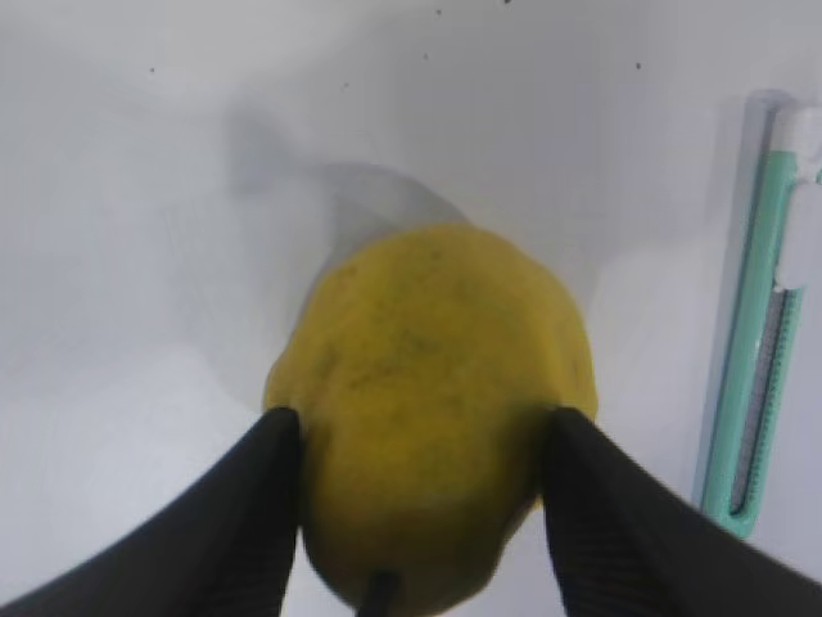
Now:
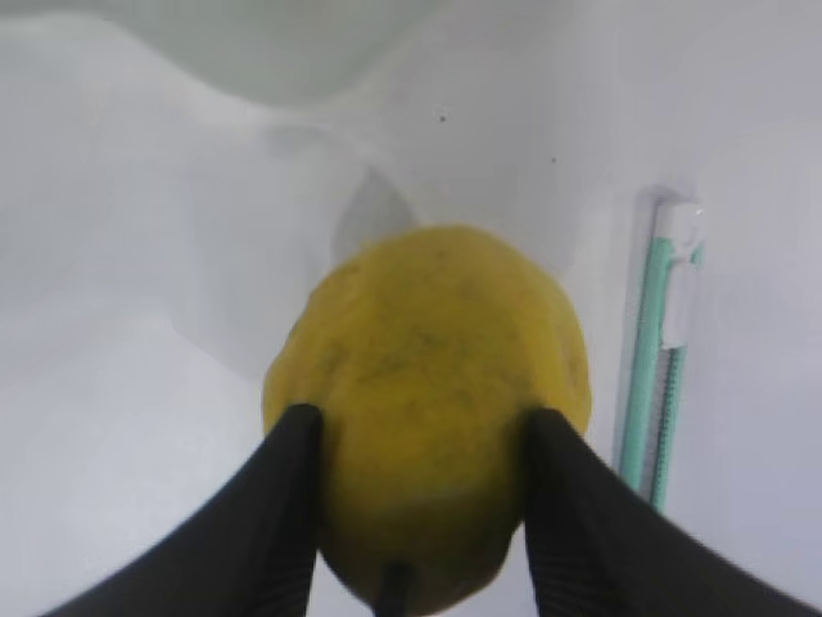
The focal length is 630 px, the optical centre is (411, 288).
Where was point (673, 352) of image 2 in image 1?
[787, 295]
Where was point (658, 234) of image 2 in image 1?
[774, 148]
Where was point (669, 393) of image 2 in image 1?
[779, 346]
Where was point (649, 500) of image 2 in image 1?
[748, 473]
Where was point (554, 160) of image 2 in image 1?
[646, 54]
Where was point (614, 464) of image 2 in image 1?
[706, 431]
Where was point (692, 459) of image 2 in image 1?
[800, 425]
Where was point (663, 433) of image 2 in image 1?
[769, 394]
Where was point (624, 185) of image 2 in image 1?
[732, 87]
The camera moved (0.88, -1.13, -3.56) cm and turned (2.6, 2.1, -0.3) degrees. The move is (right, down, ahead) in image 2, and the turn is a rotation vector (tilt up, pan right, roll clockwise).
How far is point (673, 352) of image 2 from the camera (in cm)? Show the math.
Match in image 1: (787, 295)
Lens distortion: small
Corrected for the turn = (787, 295) rotated by (-2.6, -2.1, 0.3) degrees = (757, 325)
Disparity in x = 757 − 673 = 84 px
Pixels from centre = 757 − 411 = 346 px
Depth = (focal length × move right − pixels from centre × move ahead) / disparity = (630 × 0.88 − 346 × (-3.56)) / 84 = (554.4 − (-1231.76)) / 84 = 1786.16 / 84 = 21.3 cm
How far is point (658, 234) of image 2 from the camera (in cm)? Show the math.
Match in image 1: (774, 148)
Lens distortion: small
Corrected for the turn = (774, 148) rotated by (-2.6, -2.1, 0.3) degrees = (741, 182)
Disparity in x = 741 − 658 = 83 px
Pixels from centre = 741 − 411 = 330 px
Depth = (focal length × move right − pixels from centre × move ahead) / disparity = (630 × 0.88 − 330 × (-3.56)) / 83 = (554.4 − (-1174.8)) / 83 = 1729.2 / 83 = 20.8 cm
